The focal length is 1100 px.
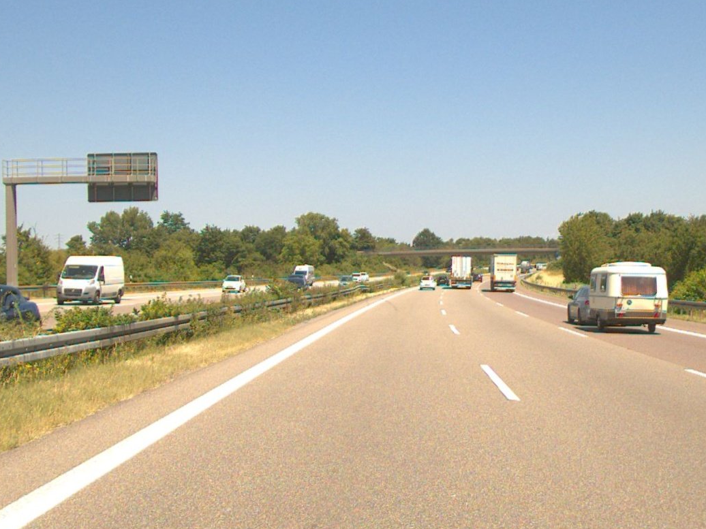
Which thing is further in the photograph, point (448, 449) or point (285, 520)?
point (448, 449)

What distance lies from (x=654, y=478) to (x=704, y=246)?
54870 millimetres

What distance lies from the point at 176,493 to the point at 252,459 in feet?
5.36

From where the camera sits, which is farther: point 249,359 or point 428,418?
point 249,359

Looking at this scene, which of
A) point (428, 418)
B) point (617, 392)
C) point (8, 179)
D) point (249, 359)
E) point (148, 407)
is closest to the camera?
point (428, 418)

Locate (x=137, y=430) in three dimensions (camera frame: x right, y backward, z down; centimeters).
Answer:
(-213, -1108, 158)

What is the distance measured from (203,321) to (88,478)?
18.1 m

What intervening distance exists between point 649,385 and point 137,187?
54449mm

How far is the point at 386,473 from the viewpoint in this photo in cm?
872

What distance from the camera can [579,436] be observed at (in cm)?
1079

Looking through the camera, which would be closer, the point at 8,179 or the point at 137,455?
the point at 137,455

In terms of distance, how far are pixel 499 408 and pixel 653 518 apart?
19.9ft

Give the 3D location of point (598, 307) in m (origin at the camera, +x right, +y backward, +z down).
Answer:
(8.10, -35.86, 1.34)

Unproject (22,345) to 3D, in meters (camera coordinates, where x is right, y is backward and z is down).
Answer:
(-4.21, -14.33, 0.99)

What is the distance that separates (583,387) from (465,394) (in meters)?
2.16

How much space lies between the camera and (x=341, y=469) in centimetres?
891

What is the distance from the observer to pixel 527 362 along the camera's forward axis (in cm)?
2073

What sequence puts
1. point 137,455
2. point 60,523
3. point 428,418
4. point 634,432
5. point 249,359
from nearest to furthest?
point 60,523 → point 137,455 → point 634,432 → point 428,418 → point 249,359

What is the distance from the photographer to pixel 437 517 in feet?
23.2

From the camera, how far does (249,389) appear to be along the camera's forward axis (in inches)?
602

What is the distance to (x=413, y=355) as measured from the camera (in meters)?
22.3

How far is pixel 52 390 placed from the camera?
43.4ft

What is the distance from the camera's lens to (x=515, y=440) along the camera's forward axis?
10546 millimetres
